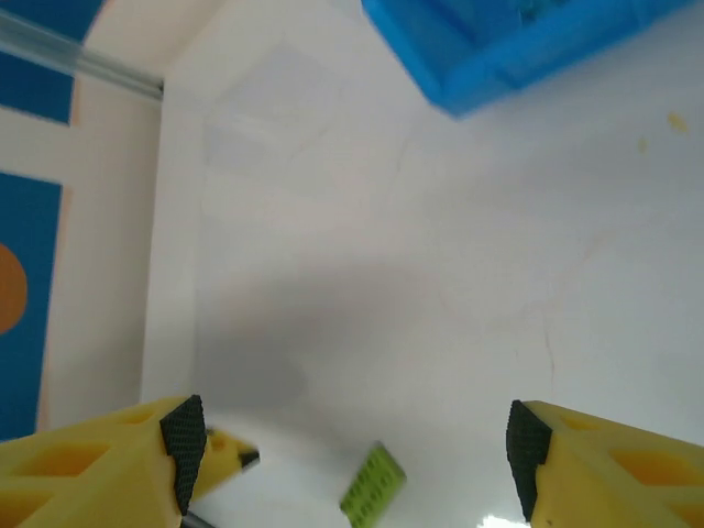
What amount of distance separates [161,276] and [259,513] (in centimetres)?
41.6

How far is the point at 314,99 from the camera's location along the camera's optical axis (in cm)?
45.2

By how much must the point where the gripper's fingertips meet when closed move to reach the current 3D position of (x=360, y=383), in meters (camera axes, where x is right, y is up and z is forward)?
(0.007, -0.064, 0.261)

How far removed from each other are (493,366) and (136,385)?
2.314 feet

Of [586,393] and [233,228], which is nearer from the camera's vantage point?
[586,393]

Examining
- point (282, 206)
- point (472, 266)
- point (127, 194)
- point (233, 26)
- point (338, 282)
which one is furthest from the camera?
point (127, 194)

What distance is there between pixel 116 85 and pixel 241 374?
2.148 feet

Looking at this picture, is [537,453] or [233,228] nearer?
[537,453]

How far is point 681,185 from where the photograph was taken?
0.21 meters

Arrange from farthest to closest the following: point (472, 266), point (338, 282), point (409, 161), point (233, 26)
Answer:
1. point (233, 26)
2. point (338, 282)
3. point (409, 161)
4. point (472, 266)

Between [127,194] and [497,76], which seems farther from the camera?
[127,194]

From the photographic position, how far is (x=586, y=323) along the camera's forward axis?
9.38 inches

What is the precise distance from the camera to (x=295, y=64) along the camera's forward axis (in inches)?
19.18

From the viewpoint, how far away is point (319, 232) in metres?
0.42

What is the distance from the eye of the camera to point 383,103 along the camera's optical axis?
14.76 inches

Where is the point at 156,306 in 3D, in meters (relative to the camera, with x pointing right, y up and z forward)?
(-0.316, -0.069, 0.703)

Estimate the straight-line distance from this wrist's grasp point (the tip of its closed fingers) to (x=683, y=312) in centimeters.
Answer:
19.7

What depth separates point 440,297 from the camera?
1.016ft

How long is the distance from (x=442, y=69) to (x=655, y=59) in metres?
0.11

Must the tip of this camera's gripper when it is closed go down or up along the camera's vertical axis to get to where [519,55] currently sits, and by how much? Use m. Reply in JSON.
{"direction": "up", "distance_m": 0.147}

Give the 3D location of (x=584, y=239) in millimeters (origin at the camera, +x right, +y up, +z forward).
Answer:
(133, 14, 244)

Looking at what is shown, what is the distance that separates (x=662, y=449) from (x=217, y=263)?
0.55 metres

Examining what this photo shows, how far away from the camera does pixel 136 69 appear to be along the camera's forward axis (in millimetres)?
818

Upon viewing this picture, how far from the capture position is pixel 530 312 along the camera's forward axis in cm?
26.1

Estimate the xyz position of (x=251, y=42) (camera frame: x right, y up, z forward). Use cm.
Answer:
(-13.1, 29.5, 57.1)

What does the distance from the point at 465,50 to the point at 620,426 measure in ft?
0.91

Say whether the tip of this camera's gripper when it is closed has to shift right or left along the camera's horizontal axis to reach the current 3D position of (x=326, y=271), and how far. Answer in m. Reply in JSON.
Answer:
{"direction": "left", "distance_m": 0.024}
